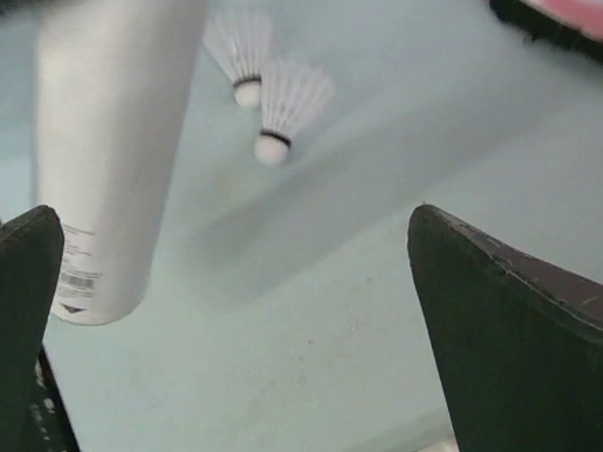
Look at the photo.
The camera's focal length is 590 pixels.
Suppose a light puff of air blows the white shuttlecock near [299, 86] slightly toward the camera's right. Do the white shuttlecock near [299, 86] and the tube near [118, 41] end up further apart or closer together?
(A) closer together
(B) further apart
B
With two side-by-side cameras at this spot, which would have the bigger pixel offset between views: the white shuttlecock near [299, 86] or the tube near [118, 41]?
(A) the white shuttlecock
(B) the tube
B
If the tube near [118, 41] and the white shuttlecock near [299, 86] got mixed up and traded places, where would the white shuttlecock near [299, 86] sit relative to the tube near [118, 41] afterward, right or left?
(A) left
(B) right
A
Towing the tube near [118, 41] and the white shuttlecock near [299, 86] away from the lens together, is the tube near [118, 41] the trailing one?
(A) no
(B) yes
B
